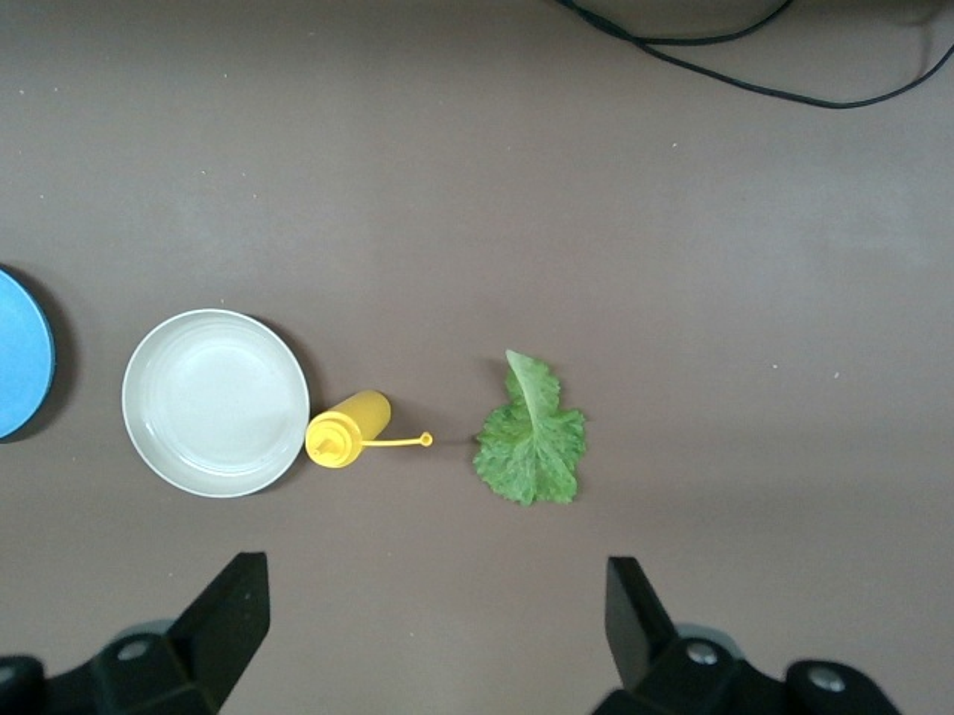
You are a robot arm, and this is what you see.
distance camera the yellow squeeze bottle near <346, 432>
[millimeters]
approx. 465 mm
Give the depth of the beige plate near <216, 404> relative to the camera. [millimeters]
approx. 614 mm
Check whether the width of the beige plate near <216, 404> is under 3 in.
no
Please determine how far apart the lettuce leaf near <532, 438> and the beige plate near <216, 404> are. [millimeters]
approx. 338 mm
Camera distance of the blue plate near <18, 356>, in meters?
approx. 0.606 m
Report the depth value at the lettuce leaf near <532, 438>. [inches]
approx. 23.3 in
